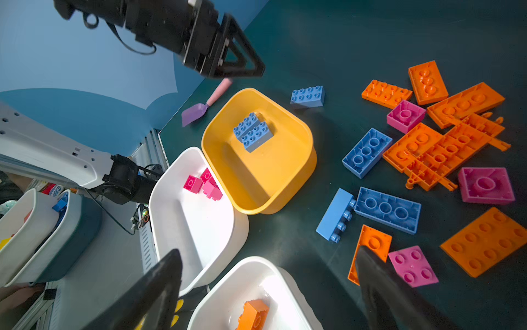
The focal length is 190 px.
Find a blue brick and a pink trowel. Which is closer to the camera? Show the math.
Blue brick: at (365, 155), depth ≈ 26.1 cm
Pink trowel: at (193, 113), depth ≈ 58.3 cm
Compare the depths: 26.1 < 58.3
Closer: blue brick
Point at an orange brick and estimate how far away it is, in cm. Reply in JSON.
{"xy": [484, 243], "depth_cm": 18.3}
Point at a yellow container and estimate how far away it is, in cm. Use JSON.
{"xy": [262, 176], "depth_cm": 36.1}
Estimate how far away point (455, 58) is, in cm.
27.3
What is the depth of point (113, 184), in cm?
40.3
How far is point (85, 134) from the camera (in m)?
0.63
